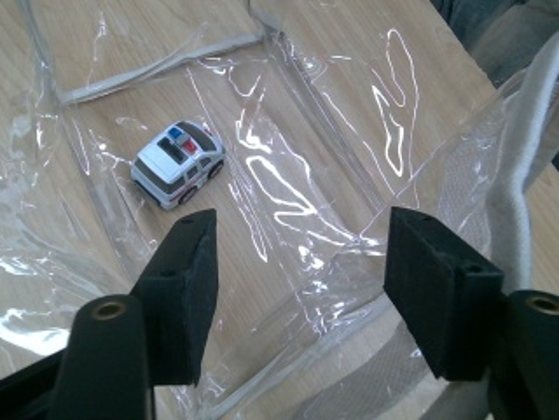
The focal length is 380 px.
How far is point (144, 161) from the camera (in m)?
0.235
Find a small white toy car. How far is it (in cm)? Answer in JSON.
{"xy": [179, 161], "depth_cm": 23.9}
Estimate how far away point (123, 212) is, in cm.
26.0
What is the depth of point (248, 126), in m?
0.298
